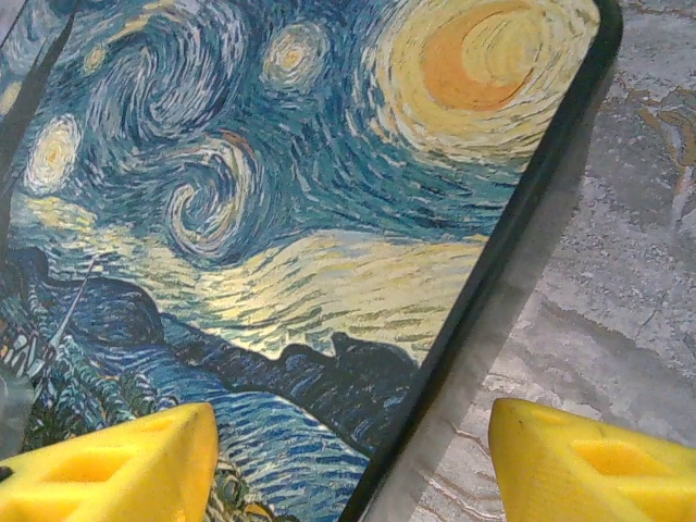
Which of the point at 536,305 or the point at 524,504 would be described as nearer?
the point at 524,504

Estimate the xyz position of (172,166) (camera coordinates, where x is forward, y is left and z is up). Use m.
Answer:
(0.144, 0.060, 0.032)

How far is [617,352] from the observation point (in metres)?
0.137

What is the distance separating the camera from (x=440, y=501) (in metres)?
0.148

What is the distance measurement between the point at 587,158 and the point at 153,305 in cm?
16.1

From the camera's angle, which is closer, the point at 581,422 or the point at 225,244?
the point at 581,422

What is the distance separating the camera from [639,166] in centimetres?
14.8

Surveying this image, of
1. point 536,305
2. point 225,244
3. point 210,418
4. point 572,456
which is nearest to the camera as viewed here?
point 572,456

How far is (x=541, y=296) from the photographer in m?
0.151

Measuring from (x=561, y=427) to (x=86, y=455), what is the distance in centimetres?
8.3

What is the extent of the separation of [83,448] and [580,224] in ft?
0.517

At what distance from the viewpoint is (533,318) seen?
15.1cm

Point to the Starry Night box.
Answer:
(284, 218)

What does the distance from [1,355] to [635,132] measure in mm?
242

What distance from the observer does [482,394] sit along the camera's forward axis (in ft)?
0.497

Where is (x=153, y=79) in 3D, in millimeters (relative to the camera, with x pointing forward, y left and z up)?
(152, 71, 66)

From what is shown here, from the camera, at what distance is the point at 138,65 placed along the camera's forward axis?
0.510 feet

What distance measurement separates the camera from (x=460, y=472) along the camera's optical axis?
0.148 meters
